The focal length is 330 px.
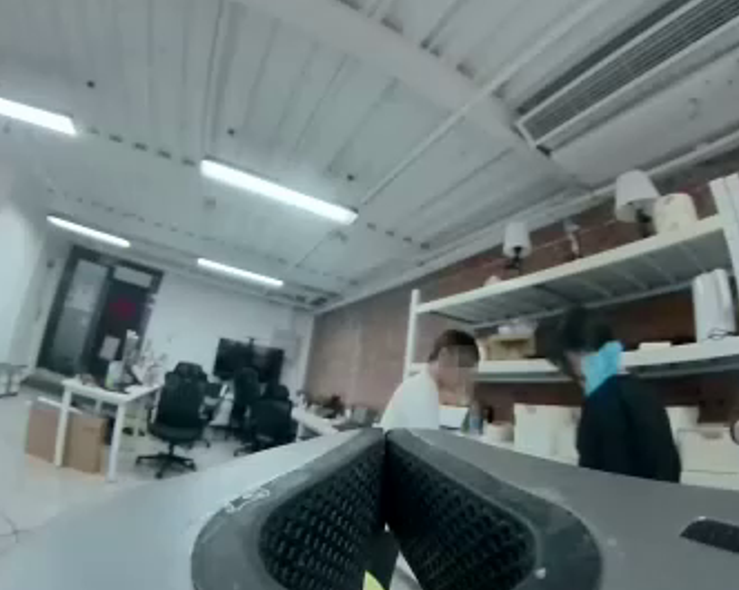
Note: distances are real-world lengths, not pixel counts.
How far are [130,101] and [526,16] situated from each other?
106.10 inches

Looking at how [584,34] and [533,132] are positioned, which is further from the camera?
[533,132]

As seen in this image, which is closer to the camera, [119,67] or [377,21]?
[377,21]

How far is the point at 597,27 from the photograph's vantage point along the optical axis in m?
1.14

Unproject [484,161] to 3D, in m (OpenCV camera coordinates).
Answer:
(0.851, -0.984, 2.300)

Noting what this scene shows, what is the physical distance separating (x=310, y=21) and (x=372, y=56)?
0.33 meters

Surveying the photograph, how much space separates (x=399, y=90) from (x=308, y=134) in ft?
2.60

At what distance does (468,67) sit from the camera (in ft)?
5.14

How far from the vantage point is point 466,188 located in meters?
2.64

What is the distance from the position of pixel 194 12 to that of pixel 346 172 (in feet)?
5.30

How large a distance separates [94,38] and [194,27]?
2.543 feet

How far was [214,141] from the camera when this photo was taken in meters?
2.43

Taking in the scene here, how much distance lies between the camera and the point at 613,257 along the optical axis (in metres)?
1.23

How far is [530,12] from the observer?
1.18 metres

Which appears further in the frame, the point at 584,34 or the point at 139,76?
the point at 139,76

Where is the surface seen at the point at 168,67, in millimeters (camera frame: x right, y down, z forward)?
(-1320, -1442, 1713)

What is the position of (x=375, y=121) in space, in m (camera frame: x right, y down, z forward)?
(0.034, -1.160, 2.076)

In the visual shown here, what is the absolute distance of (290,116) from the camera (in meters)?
2.11

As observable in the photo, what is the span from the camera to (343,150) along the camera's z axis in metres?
2.40

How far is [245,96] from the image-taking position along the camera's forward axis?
76.98 inches

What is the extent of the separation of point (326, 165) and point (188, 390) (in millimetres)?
2868
